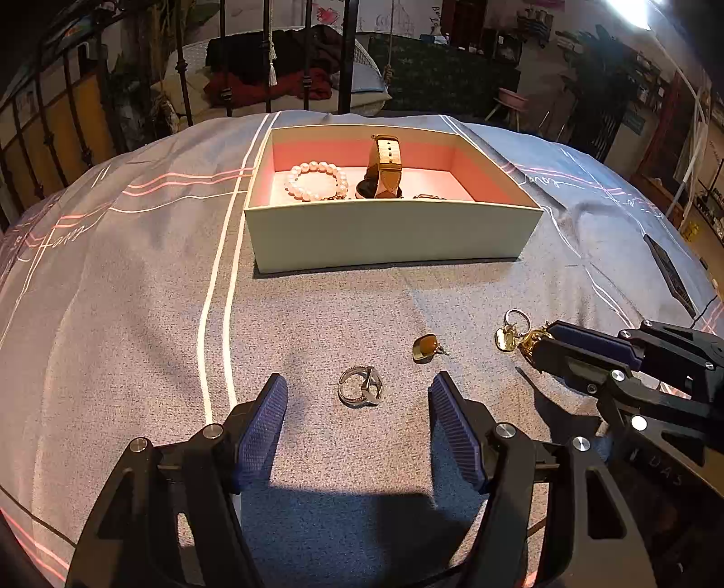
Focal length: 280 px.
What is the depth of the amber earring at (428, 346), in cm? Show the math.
Real size ~ 1.4 cm
Opposite edges: (412, 353), (439, 343)
Apparent size = sqrt((439 - 412)**2 + (353 - 343)**2) = 29 px
Distance from the camera = focal length * real size / apparent size = 280 * 1.4 / 29 = 13.5 cm
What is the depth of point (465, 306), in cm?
15.9
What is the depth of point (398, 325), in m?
0.15
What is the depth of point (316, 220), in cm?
14.2
